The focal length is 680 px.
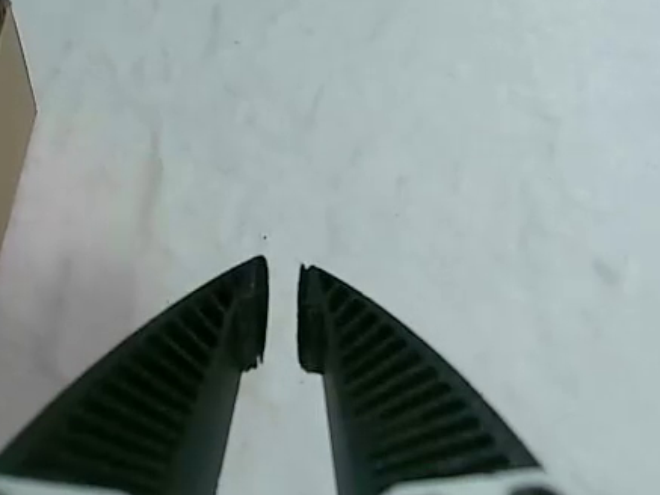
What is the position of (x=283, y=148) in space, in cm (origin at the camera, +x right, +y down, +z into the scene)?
(-1.6, -3.4, 22.9)

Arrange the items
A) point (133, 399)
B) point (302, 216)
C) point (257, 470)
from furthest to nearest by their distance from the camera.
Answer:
point (302, 216) → point (257, 470) → point (133, 399)

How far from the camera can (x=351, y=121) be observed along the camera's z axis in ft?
0.789

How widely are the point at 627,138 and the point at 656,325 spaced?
7.7 centimetres

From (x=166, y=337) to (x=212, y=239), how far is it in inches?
3.87

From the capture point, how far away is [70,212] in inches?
8.00

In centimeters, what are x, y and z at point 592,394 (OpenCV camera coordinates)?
(7.9, 4.4, 21.0)

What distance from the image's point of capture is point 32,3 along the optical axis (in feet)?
0.774

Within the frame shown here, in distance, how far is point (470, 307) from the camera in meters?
0.216

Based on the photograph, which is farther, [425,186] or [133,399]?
[425,186]

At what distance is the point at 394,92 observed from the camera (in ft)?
0.823

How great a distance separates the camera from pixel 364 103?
0.246 meters

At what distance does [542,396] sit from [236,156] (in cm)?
12.1

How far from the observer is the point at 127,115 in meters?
0.223

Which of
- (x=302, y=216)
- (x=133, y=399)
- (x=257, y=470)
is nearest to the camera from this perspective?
(x=133, y=399)

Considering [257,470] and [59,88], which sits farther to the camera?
[59,88]

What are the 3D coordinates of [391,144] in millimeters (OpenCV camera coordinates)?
(22, -37, 239)

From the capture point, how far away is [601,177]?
0.251m

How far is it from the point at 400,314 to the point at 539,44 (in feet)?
0.463

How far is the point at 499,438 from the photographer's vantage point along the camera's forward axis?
3.65 inches

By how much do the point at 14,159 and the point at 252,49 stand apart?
0.097 meters

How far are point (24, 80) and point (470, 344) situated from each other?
0.494 ft

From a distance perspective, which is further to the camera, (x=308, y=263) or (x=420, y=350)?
(x=308, y=263)
